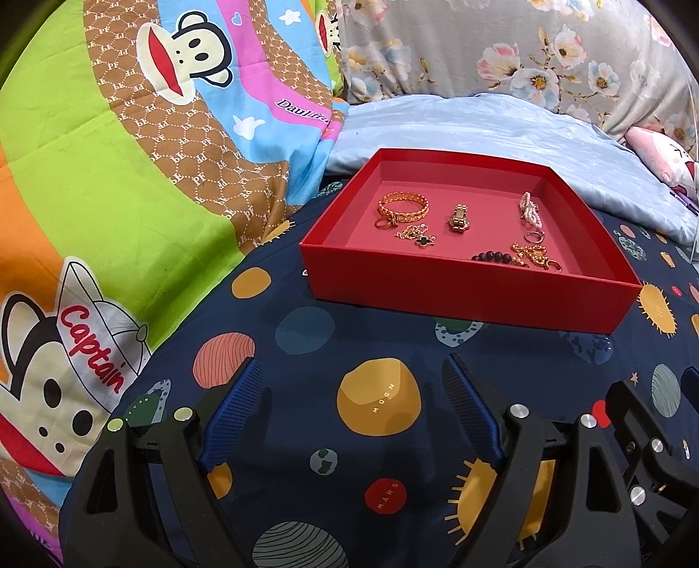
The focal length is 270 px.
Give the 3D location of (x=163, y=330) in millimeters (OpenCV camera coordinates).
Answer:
(-159, 39, 186)

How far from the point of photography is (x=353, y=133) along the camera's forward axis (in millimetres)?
434

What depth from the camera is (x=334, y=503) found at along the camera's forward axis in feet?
0.311

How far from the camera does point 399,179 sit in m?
0.340

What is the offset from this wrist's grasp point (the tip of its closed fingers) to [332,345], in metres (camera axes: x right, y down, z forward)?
(-0.011, 0.004, 0.035)

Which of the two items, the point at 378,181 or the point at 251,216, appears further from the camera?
the point at 378,181

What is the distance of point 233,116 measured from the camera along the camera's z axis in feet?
1.113

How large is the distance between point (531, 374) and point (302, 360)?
141 mm

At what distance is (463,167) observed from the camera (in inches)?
11.94

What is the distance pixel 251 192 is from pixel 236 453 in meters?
0.266

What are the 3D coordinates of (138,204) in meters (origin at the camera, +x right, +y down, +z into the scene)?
(-0.185, -0.069, 0.173)

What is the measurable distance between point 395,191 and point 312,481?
1.026ft

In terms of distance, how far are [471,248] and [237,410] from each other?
21.8 cm

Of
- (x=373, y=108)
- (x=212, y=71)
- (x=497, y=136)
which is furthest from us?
(x=373, y=108)

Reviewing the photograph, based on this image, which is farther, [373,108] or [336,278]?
[373,108]

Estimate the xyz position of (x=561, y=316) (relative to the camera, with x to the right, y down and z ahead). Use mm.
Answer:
(137, 21, 134)

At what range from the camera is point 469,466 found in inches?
3.91

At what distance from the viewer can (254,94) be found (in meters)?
0.380

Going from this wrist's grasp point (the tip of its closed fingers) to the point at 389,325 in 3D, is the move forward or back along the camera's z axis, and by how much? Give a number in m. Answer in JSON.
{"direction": "forward", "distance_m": 0.041}

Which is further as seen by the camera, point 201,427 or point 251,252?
point 251,252

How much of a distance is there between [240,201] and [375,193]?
0.528 feet

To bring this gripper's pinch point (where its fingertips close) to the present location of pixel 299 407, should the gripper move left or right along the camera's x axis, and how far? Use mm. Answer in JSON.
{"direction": "left", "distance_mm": 28}

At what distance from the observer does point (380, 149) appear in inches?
12.75

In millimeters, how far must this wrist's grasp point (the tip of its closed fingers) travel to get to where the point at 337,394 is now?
29

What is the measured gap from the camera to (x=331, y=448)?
0.385 ft

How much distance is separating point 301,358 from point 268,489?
83 mm

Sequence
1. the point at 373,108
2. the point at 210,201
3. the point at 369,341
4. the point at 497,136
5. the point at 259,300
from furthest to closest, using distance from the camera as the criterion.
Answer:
the point at 373,108, the point at 497,136, the point at 210,201, the point at 259,300, the point at 369,341
